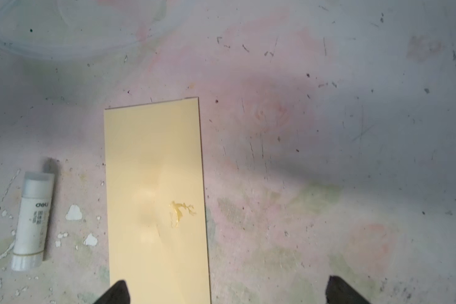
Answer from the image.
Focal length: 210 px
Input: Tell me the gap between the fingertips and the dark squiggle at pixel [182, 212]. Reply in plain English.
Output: Distance from the fingertips to the dark squiggle at pixel [182, 212]: 13.2 cm.
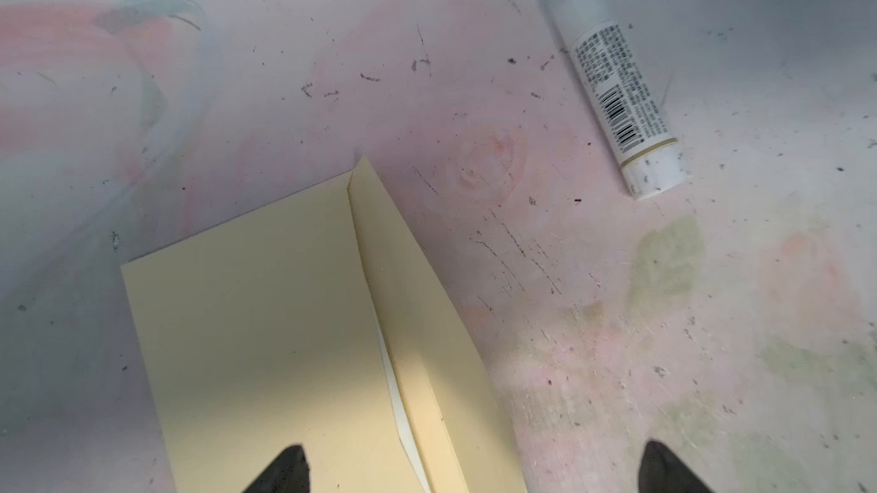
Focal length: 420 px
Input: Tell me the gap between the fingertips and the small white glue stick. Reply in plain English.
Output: Distance from the fingertips to the small white glue stick: 14.8 cm.
